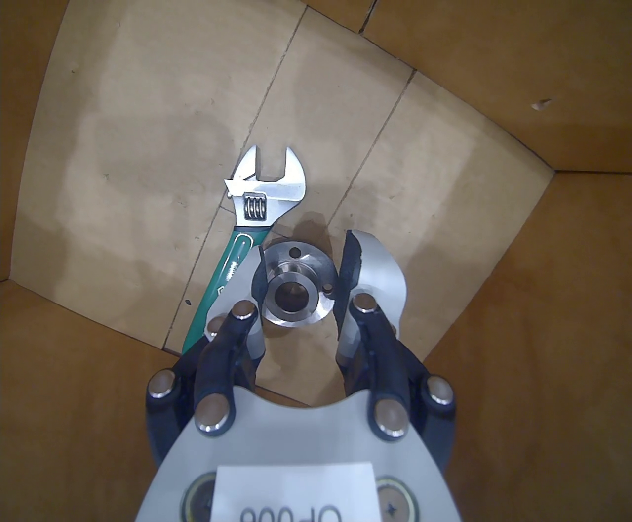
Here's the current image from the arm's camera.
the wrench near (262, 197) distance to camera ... 5.2 inches.
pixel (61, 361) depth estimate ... 4.8 inches.
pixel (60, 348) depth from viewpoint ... 5.0 inches.
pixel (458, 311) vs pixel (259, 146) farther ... Pixel (458, 311).
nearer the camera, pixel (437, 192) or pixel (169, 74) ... Pixel (169, 74).
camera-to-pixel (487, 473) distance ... 4.0 inches.
